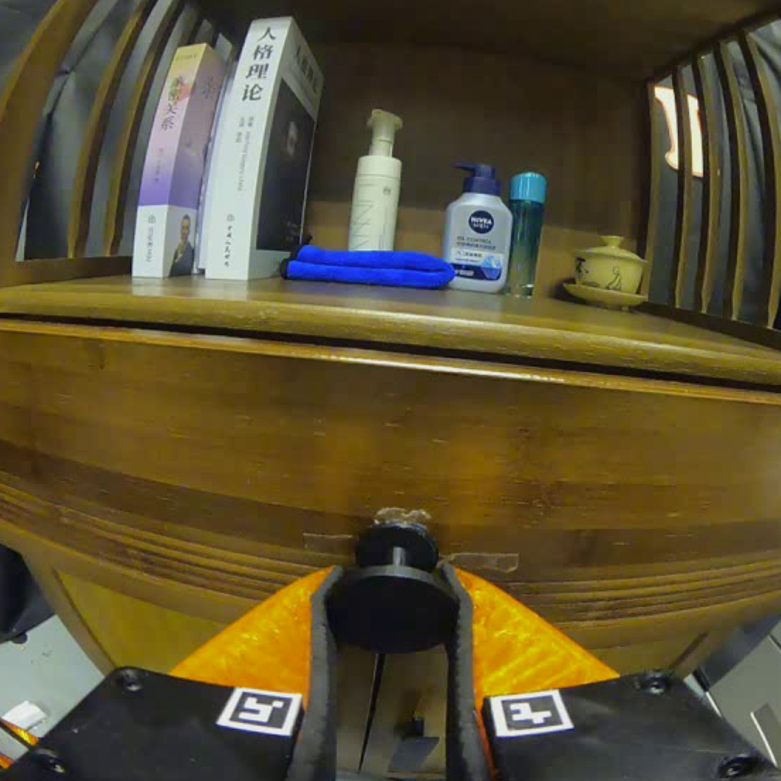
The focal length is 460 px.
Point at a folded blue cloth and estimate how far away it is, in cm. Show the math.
Position in the image: (369, 268)
Edge pixels: (288, 261), (453, 273)
Apparent size = sqrt((453 - 288)^2 + (273 - 261)^2) = 165 px
Physical size ≈ 13.5 cm
Depth = focal length * physical size / apparent size = 460 * 13.5 / 165 = 37.6 cm
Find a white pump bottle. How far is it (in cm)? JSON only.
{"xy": [377, 184], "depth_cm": 39.2}
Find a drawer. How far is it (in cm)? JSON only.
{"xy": [406, 457], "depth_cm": 14.1}
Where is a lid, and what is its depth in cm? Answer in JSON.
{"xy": [611, 251], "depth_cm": 42.0}
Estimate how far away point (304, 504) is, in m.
0.147
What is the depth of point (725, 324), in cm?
33.1
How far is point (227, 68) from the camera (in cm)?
30.4
